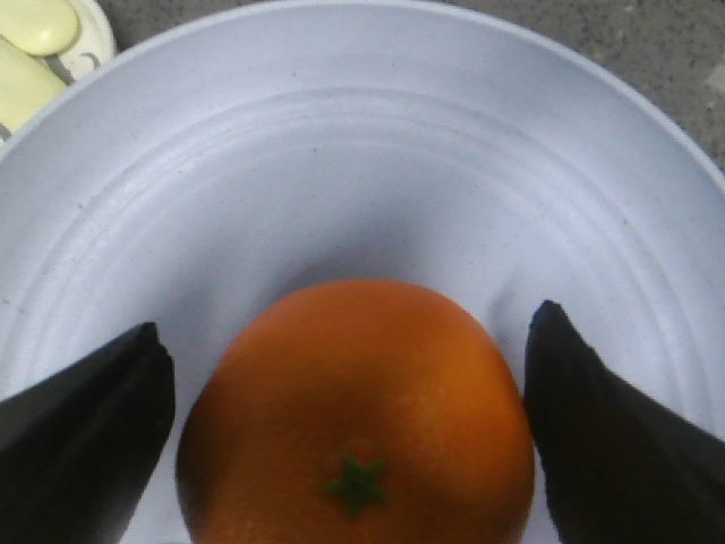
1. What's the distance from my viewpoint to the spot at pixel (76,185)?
Its depth is about 6.2 inches.
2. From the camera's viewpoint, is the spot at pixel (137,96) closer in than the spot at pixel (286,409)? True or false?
False
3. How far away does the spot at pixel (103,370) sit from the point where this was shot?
The camera is 3.3 inches from the spot at pixel (103,370).
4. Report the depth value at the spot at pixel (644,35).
Around 7.3 inches.
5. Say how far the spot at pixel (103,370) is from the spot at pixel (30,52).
Roughly 5.7 inches.
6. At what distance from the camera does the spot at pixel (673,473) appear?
About 2.7 inches.
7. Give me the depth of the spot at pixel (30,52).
That's 7.1 inches.
